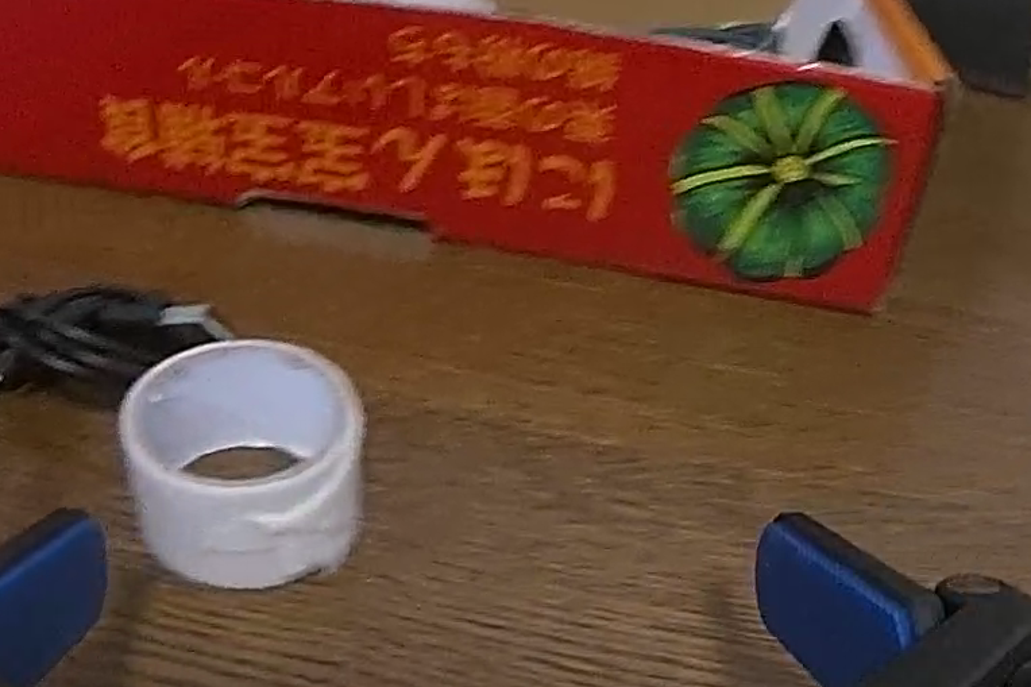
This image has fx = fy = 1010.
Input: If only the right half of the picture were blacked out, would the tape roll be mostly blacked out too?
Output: no
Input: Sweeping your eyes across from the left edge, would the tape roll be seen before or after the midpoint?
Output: before
